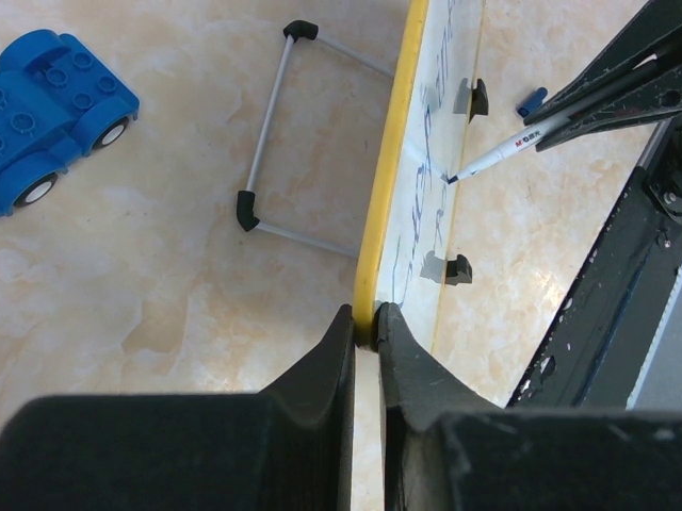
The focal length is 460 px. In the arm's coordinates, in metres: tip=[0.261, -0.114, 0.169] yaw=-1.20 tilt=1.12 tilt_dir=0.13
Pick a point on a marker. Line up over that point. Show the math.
Marker: pixel (535, 132)
Spot straight below the gripper: (258, 329)
Offset right in the image ≈ 0.129 m
Offset up in the image ≈ 0.112 m
Image right, in the arm's axes = (cos(yaw), sin(yaw)) = (cos(-1.20), sin(-1.20)) = (0.362, -0.932)
Image up, in the arm's axes = (-sin(yaw), cos(yaw)) = (0.932, 0.362)
Move = offset right * image right + offset up * image up = 0.129 * (0.362, -0.932) + 0.112 * (0.932, 0.362) = (0.151, -0.080) m
New position = tip + move = (0.261, -0.114) + (0.151, -0.080) = (0.412, -0.194) m
Length of the move = sqrt(0.151^2 + (-0.080)^2) = 0.171 m
Lined up already (within 0.02 m)? 0.171 >= 0.02, so no
